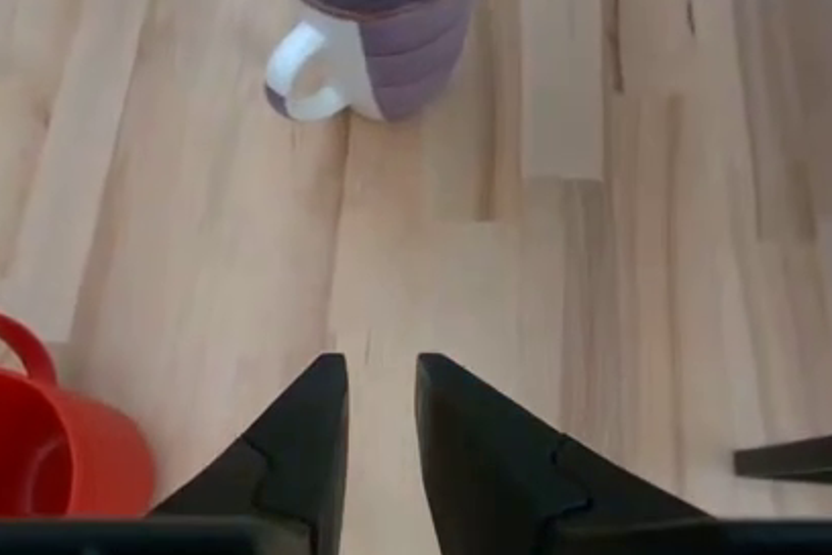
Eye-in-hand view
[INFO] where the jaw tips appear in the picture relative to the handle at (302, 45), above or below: below
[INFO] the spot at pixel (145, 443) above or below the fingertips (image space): below
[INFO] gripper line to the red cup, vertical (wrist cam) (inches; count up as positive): -5.1
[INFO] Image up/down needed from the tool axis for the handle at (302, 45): up
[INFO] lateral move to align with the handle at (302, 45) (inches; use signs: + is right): -0.8
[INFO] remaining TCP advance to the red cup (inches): 6.2
